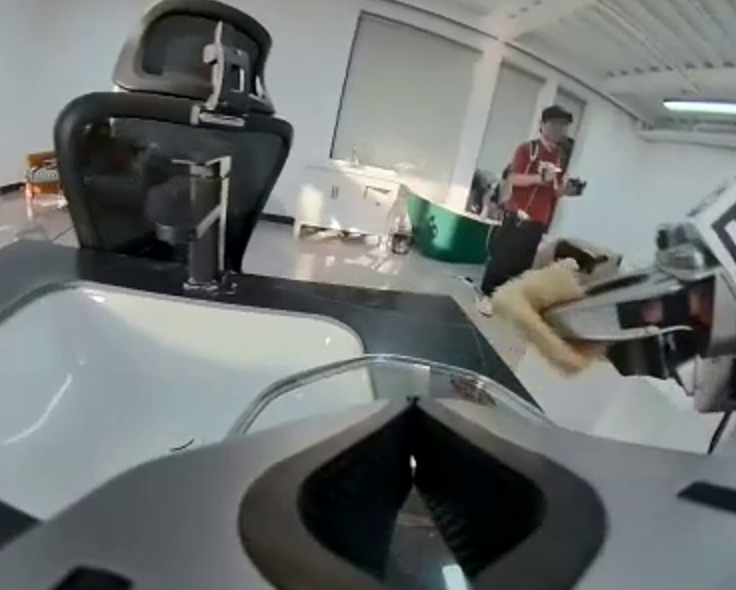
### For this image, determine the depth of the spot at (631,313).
0.16 metres.

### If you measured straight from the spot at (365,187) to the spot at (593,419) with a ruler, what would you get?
2.67 metres.

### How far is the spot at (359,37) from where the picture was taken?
2.61 metres.

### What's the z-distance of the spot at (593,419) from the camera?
0.89 metres.

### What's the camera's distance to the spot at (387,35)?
2.62 metres.

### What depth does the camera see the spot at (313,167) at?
2.74 metres.

